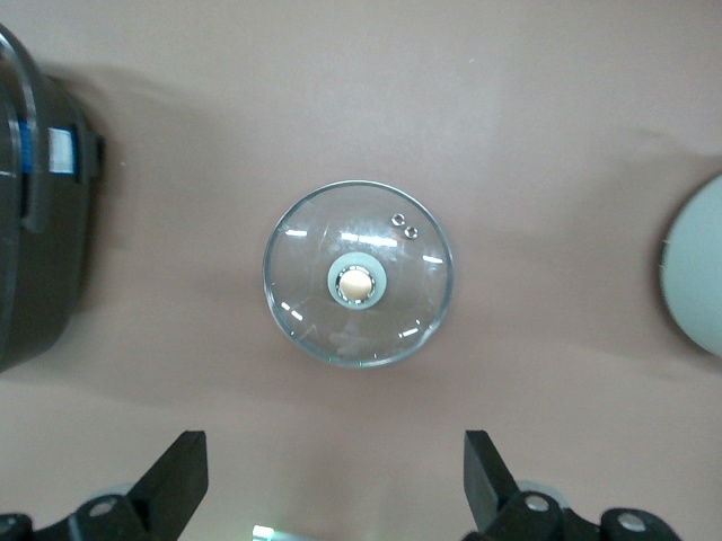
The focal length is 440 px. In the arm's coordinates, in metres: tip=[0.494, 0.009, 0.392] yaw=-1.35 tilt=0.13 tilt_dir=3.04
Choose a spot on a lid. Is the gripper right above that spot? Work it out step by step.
Lid: pixel (359, 267)
Spot straight below the gripper: (368, 262)
Gap right in the image ≈ -0.010 m
Gap up in the image ≈ -0.004 m
Image right, in the arm's axes = (cos(yaw), sin(yaw)) = (cos(-1.35), sin(-1.35)) = (0.219, -0.976)
Image up, in the arm's axes = (-sin(yaw), cos(yaw)) = (0.976, 0.219)
Move = gap right · image right + gap up · image up = -0.010 · (0.219, -0.976) + (-0.004) · (0.976, 0.219) = (-0.006, 0.009) m
Target = tip + move = (0.494, 0.009) + (-0.006, 0.009) = (0.488, 0.018) m
Distance to move = √((-0.006)² + 0.009²) = 0.011 m
Lined up (within 0.02 m)? 0.011 < 0.02, so yes
